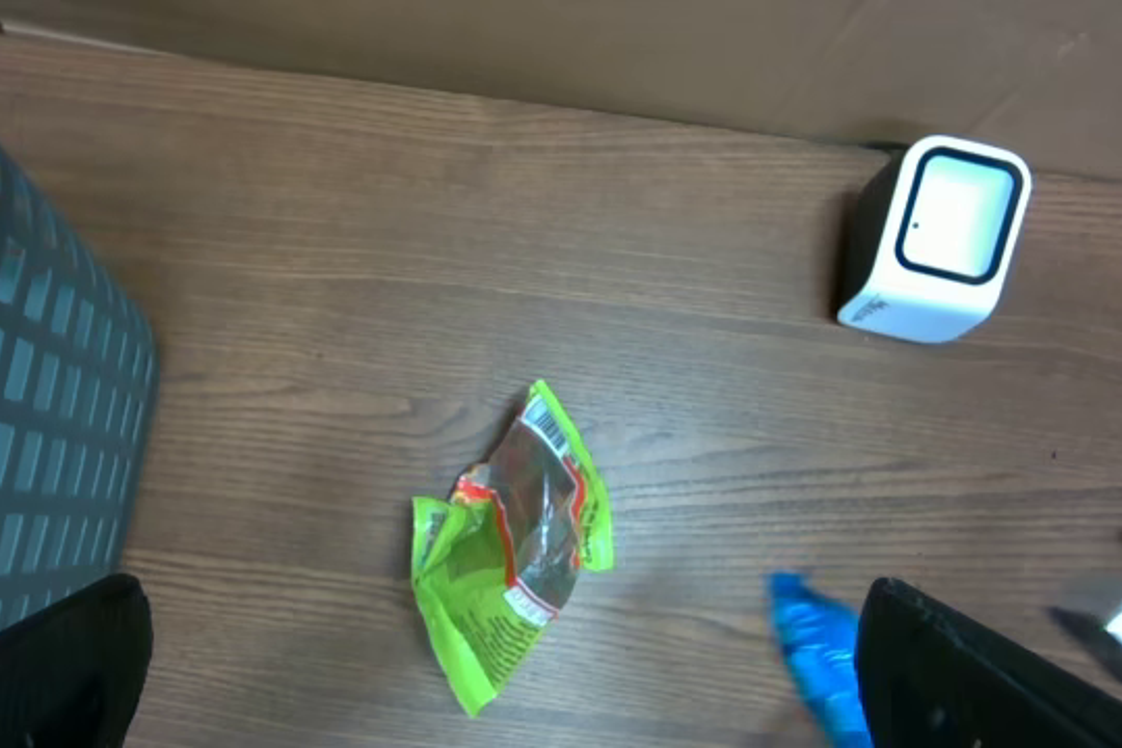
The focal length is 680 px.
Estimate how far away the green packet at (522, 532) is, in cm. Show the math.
Real size ≈ 14.7 cm
Edges: (426, 625), (594, 464)
Size in the image = √((594 - 426)² + (625 - 464)²) = 233 px
Distance = focal length · real size / size in the image = 680 · 14.7 / 233 = 42.9 cm
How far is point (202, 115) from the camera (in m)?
0.53
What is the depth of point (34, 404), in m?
0.31
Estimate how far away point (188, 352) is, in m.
0.48
